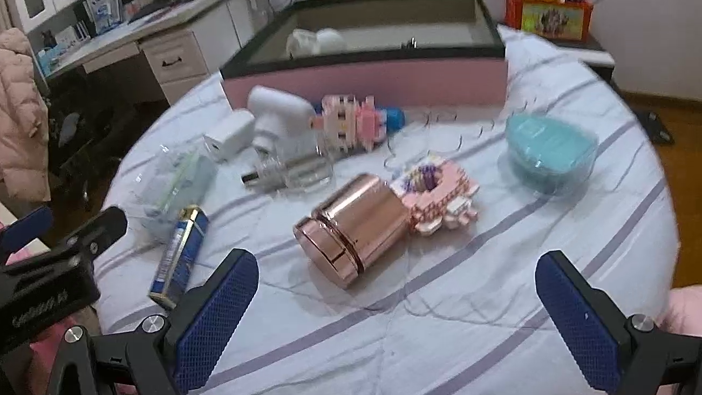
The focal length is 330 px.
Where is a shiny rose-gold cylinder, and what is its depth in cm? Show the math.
Location: (363, 219)
Edges: (328, 198), (379, 256)
Size in the image = √((379 - 328)² + (256 - 198)²) = 77 px
Real size ≈ 4.2 cm
Depth = focal length · real size / size in the image = 330 · 4.2 / 77 = 18.0 cm
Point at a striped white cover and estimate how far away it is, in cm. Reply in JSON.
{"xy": [435, 375], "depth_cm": 13.7}
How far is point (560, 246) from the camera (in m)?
0.181
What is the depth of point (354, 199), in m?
0.179
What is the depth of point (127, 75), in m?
1.791
